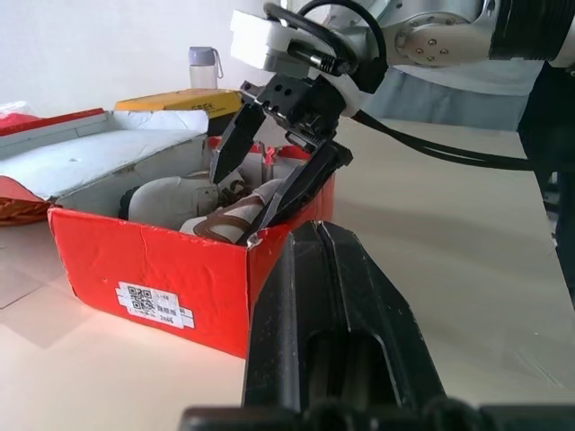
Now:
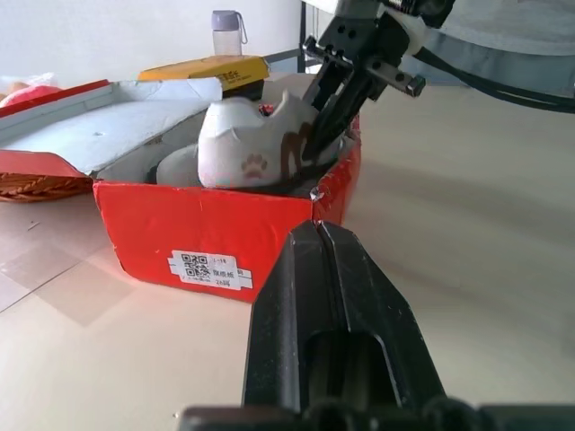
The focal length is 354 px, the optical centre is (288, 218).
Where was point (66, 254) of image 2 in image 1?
[26, 281]
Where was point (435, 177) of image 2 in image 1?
[386, 208]
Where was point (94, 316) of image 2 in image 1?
[49, 341]
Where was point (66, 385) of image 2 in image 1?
out of view
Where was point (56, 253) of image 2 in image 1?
[16, 280]
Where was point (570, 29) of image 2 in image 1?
[516, 73]
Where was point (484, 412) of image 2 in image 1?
on the gripper
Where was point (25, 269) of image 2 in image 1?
out of view
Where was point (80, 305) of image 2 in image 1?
[35, 330]
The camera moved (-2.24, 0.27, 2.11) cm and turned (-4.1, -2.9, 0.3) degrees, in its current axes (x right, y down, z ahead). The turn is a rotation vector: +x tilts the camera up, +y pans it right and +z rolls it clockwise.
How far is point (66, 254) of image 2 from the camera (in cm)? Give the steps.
Match in image 1: (26, 281)
Lens distortion: too large to triangulate
Depth by eye ≈ 25.9 cm
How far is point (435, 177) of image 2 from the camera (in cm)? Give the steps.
Match in image 1: (386, 208)
Lens distortion: small
Corrected for the turn = (386, 208) rotated by (4.1, 2.9, -0.3) degrees = (406, 182)
Parallax in x = 406 - 435 = -29 px
Pixels from centre = 406 - 288 = 118 px
Depth = (focal length × move right - pixels from centre × move ahead) / parallax = (354 × (-2.24) - 118 × 2.11) / (-29) = (-792.96 - 248.98) / (-29) = -1041.94 / (-29) = 35.9 cm
